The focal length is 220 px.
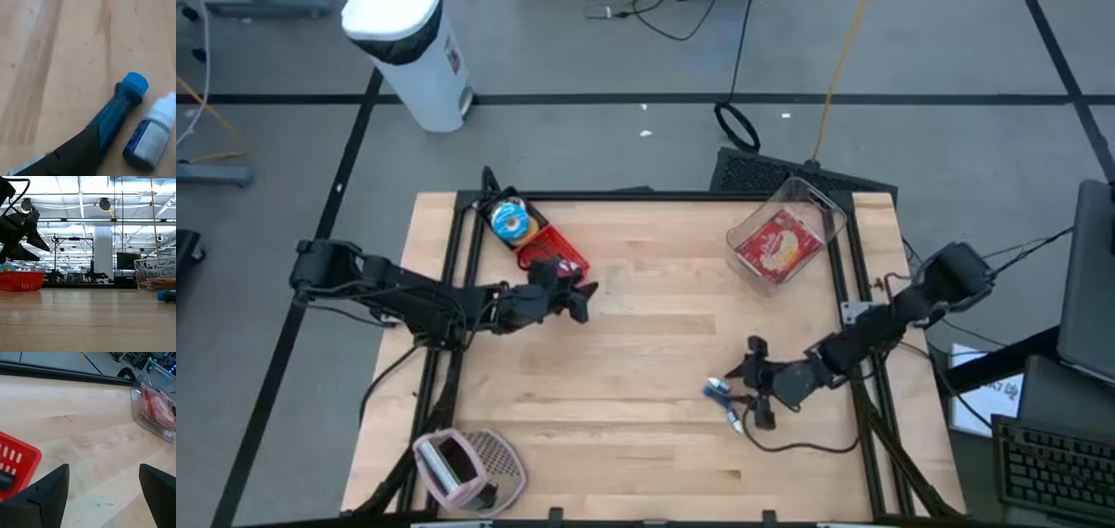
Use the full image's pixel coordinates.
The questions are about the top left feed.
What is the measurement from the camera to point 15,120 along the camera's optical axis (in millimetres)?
157

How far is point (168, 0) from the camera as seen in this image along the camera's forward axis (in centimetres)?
20.0

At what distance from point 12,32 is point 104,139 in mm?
146

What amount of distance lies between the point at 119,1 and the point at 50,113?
133 mm

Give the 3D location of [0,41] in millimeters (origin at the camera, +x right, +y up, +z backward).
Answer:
(-78, 42, -210)

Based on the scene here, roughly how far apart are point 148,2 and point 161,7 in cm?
1.4

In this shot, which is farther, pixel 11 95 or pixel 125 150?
pixel 11 95

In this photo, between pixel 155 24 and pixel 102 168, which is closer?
pixel 102 168

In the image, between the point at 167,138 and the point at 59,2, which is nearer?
the point at 167,138

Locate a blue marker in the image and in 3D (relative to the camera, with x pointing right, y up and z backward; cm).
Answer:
(119, 106), at (2.0, -1.2, -13.2)

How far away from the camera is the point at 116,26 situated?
19.2cm

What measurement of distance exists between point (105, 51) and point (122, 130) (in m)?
0.07

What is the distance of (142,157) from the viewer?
4.30 inches

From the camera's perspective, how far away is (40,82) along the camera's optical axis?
172 millimetres

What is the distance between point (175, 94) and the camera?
14.1 centimetres

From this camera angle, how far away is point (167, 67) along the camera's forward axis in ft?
0.51

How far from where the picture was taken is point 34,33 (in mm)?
207

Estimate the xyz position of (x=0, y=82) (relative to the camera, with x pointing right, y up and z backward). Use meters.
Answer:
(-0.068, 0.004, -0.181)
